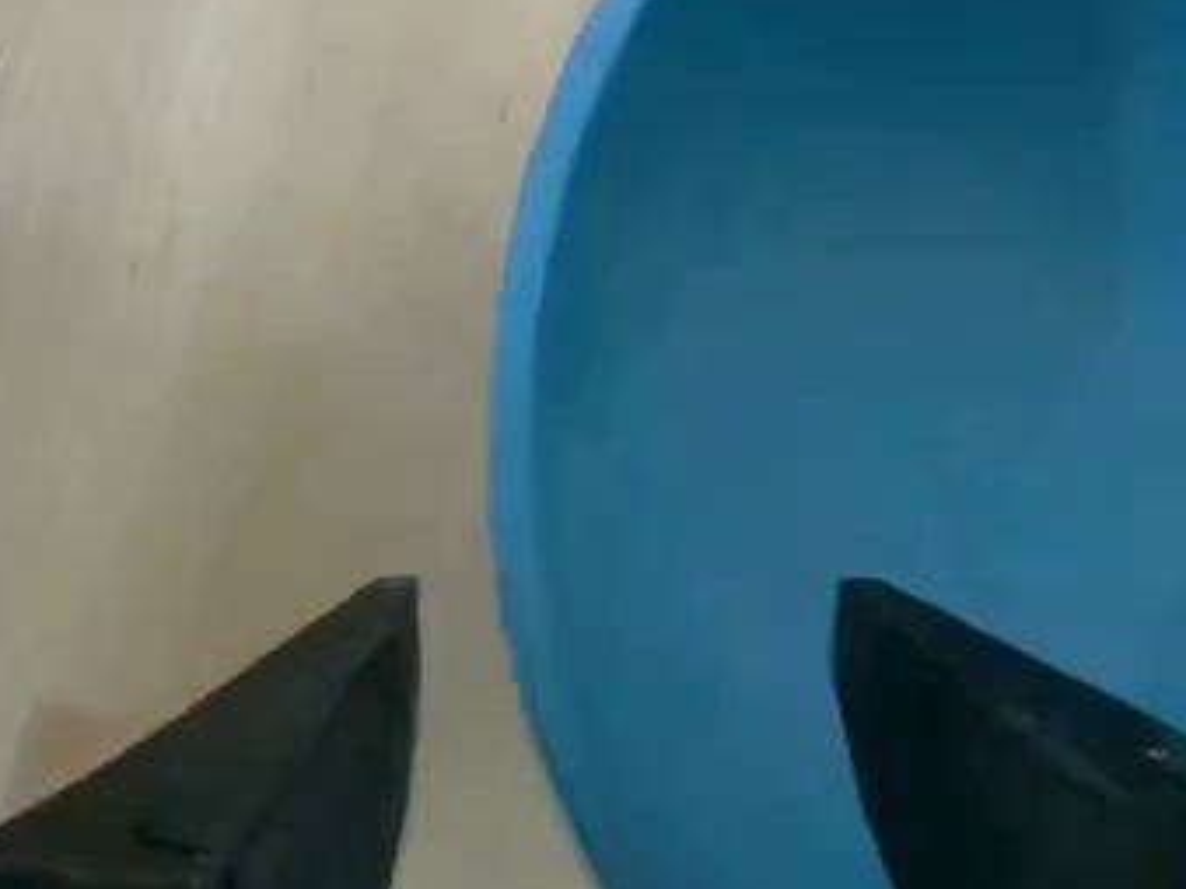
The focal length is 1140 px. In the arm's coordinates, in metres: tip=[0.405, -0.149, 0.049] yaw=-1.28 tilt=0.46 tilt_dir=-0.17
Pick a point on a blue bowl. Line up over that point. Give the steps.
Blue bowl: at (1072, 292)
Going straight down, the gripper lands at: (522, 586)
Offset right in the picture ≈ 0.078 m
Offset up in the picture ≈ 0.041 m
Picture right, in the arm's axes = (cos(yaw), sin(yaw)) = (cos(-1.28), sin(-1.28)) = (0.287, -0.958)
Picture up, in the arm's axes = (-sin(yaw), cos(yaw)) = (0.958, 0.287)
Move = offset right * picture right + offset up * picture up = 0.078 * (0.287, -0.958) + 0.041 * (0.958, 0.287) = (0.062, -0.063) m
Target = tip + move = (0.405, -0.149) + (0.062, -0.063) = (0.467, -0.212) m
Distance to move = sqrt(0.062^2 + (-0.063)^2) = 0.088 m
Already lined up (within 0.02 m)? 0.088 >= 0.02, so no
